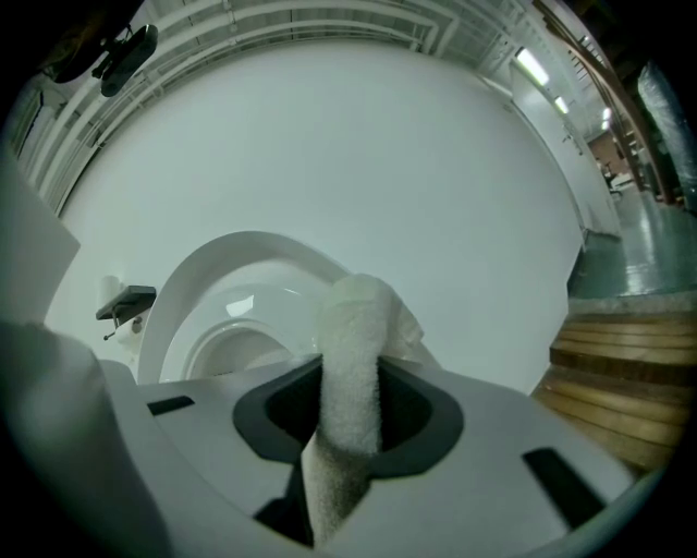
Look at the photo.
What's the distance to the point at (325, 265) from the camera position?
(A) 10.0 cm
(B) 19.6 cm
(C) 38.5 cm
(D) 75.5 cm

(B)

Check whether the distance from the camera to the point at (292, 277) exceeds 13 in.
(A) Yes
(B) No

(B)

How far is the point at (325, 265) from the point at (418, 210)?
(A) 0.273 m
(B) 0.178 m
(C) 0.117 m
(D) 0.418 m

(A)

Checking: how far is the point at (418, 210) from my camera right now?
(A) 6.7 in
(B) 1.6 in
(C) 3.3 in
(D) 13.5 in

(D)

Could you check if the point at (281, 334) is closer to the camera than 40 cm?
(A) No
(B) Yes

(B)

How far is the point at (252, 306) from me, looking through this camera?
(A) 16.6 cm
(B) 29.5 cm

(A)

